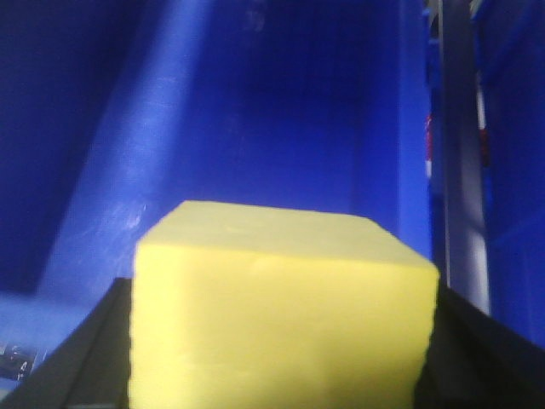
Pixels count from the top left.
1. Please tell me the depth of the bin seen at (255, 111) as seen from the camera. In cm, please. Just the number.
47.0
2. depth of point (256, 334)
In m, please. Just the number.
0.074
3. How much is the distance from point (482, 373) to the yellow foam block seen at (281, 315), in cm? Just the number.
3.8
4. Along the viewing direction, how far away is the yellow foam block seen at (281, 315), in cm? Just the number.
7.4
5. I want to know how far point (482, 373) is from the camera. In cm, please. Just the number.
7.7
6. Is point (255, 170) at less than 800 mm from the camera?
Yes
